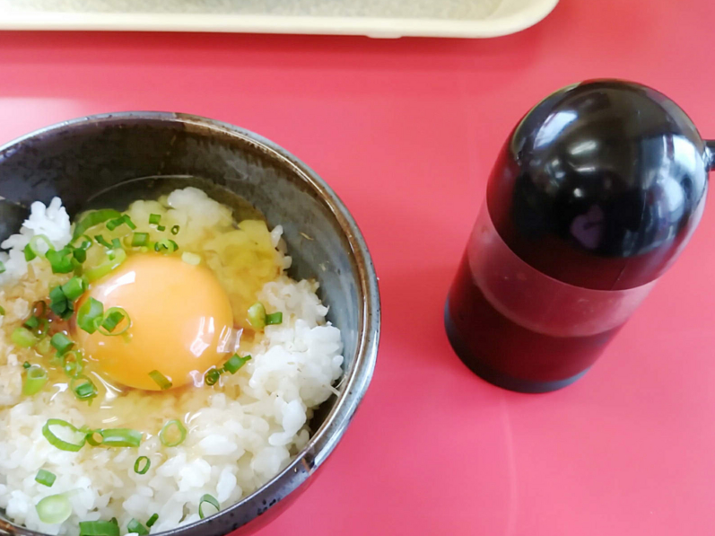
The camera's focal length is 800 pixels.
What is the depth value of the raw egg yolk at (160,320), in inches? 8.4
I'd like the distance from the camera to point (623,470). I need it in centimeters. 22.0
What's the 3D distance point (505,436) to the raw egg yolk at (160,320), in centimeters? 10.1
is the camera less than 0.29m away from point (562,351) Yes.
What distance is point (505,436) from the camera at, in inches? 8.8
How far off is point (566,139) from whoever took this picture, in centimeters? 17.5
